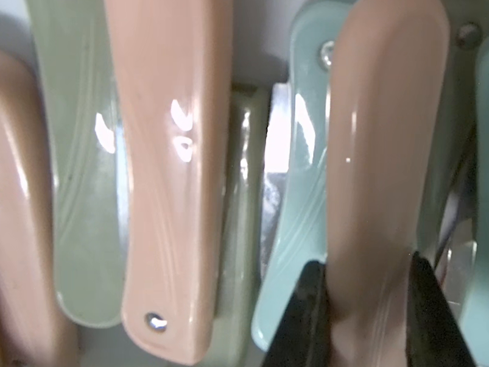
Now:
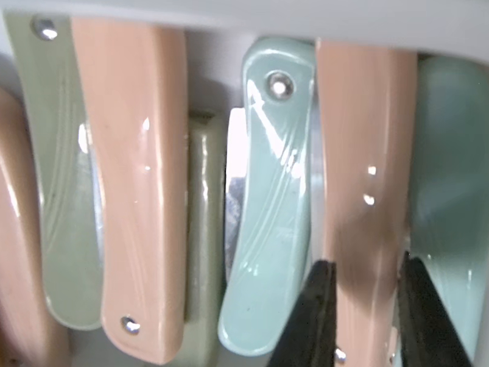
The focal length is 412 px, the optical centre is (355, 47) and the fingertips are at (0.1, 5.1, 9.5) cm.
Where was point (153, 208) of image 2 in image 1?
[189, 190]
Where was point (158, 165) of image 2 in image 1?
[197, 140]
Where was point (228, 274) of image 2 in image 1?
[263, 267]
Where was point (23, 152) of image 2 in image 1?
[35, 128]
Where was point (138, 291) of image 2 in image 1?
[167, 284]
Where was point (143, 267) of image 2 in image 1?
[175, 258]
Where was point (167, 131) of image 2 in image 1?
[209, 101]
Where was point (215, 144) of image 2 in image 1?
[258, 121]
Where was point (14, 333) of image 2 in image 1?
[19, 331]
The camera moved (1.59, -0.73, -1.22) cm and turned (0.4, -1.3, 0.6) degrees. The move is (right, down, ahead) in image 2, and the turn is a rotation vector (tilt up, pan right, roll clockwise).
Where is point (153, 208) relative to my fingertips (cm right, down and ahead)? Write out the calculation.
Same point in image 1: (189, 190)
Lens distortion: small
Without the rotation = (189, 190) rotated by (-0.4, 1.3, -0.6) degrees = (201, 194)
Parallax in x = 201 - 153 = 48 px
Pixels from centre = 201 - 355 = -154 px
Depth = (focal length * move right - pixels from centre * move ahead) / parallax = (412 * 1.59 - (-154) * (-1.22)) / 48 = (655.08 - 187.88) / 48 = 467.2 / 48 = 9.7 cm
Right of the camera ~ -4.8 cm
Down from the camera ~ 3.6 cm
From the fingertips = (right, down, depth) - fingertips = (-4.8, 3.6, 9.7) - (0.1, 5.1, 9.5) = (-4.9, -1.5, 0.2) cm
Between the fingers? maybe
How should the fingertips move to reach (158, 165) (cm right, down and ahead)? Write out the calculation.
Same point in image 1: (197, 140)
Lens distortion: small
Without the rotation = (197, 140) rotated by (-0.4, 1.3, -0.6) degrees = (208, 144)
Parallax in x = 208 - 158 = 50 px
Pixels from centre = 208 - 355 = -147 px
Depth = (focal length * move right - pixels from centre * move ahead) / parallax = (412 * 1.59 - (-147) * (-1.22)) / 50 = (655.08 - 179.34) / 50 = 475.74 / 50 = 9.5 cm
Right of the camera = (x - centre x) * depth / focal length = (158 - 355) * 9.5 / 412 = -4.5 cm
Down from the camera = (y - centre y) * depth / focal length = (165 - 47) * 9.5 / 412 = 2.7 cm
From the fingertips = (right, down, depth) - fingertips = (-4.5, 2.7, 9.5) - (0.1, 5.1, 9.5) = (-4.6, -2.4, 0.0) cm
Between the fingers? no
